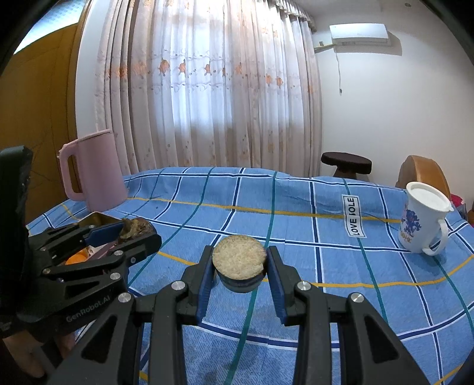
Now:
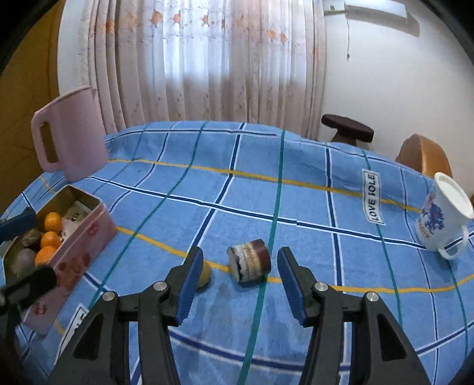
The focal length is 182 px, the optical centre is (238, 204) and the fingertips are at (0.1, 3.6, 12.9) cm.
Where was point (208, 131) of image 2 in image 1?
[214, 175]
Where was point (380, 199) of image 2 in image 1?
[361, 217]
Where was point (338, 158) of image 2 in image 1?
[320, 188]
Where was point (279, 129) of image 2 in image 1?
[272, 171]
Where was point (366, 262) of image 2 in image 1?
[345, 265]
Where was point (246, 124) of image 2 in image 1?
[245, 169]
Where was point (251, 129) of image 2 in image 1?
[249, 172]
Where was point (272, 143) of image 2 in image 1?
[266, 182]
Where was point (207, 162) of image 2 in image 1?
[214, 201]
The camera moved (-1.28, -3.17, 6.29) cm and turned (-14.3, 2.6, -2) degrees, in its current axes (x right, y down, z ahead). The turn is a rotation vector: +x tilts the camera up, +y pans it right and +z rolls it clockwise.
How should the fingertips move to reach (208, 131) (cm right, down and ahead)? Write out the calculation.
Same point in image 1: (214, 175)
Lens distortion: small
Corrected for the turn = (214, 175) rotated by (14.3, -2.6, 2) degrees = (205, 124)
Shift in y = 124 − 131 = -7 px, too small to triangulate
Depth by eye ≈ 31.7 cm
Right of the camera ≈ -5.7 cm
Down from the camera ≈ -13.6 cm
From the fingertips = (right, down, depth) − fingertips = (-5.7, -13.6, 31.7) − (0.1, 3.6, 12.9) = (-5.8, -17.2, 18.8) cm
If I closed now, would that point be between the fingertips? no
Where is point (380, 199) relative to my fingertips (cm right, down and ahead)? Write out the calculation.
Same point in image 1: (361, 217)
Lens distortion: too large to triangulate
Depth by eye ≈ 22.6 cm
Right of the camera ≈ 22.7 cm
Down from the camera ≈ -0.7 cm
From the fingertips = (right, down, depth) − fingertips = (22.7, -0.7, 22.6) − (0.1, 3.6, 12.9) = (22.6, -4.3, 9.7) cm
If I closed now, would that point be between the fingertips? no
